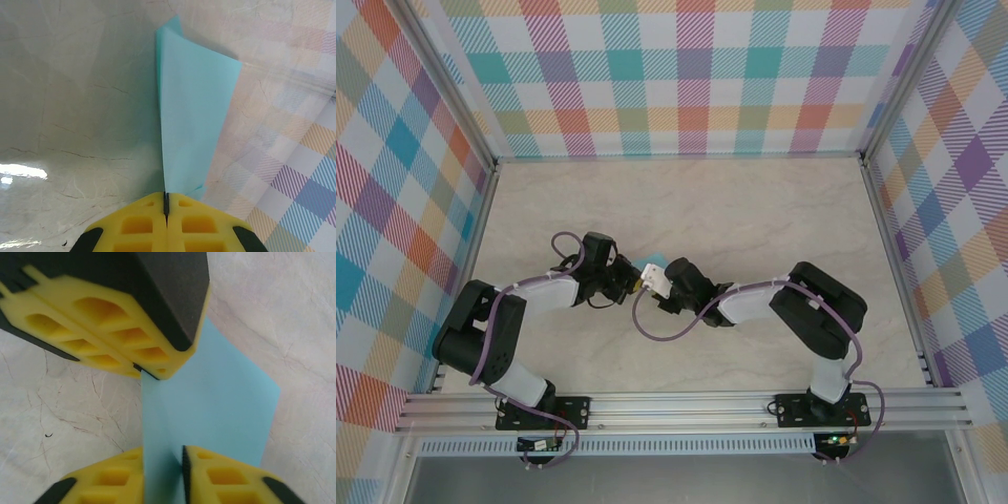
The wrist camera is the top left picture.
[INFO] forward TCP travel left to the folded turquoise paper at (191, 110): 5.8 centimetres
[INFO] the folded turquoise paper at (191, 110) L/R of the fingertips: right
